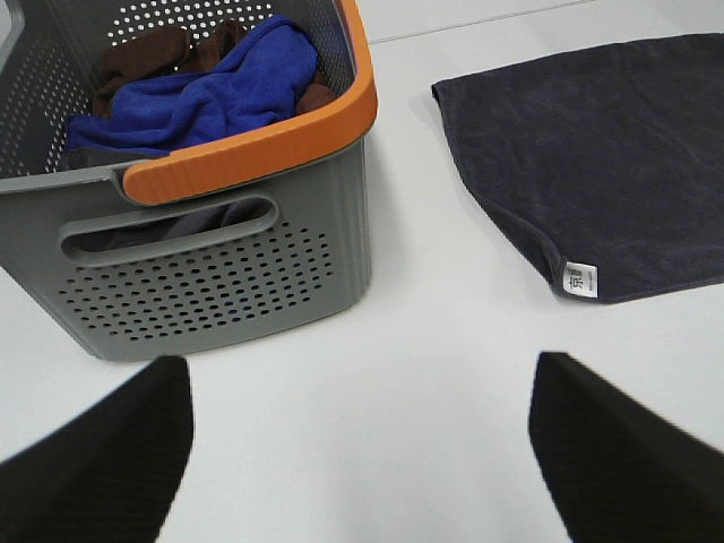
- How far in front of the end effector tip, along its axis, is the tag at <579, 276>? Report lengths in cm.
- 28.7 cm
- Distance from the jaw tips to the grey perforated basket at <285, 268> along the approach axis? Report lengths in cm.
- 24.4 cm
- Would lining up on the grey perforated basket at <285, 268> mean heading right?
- no
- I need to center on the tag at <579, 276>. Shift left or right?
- right
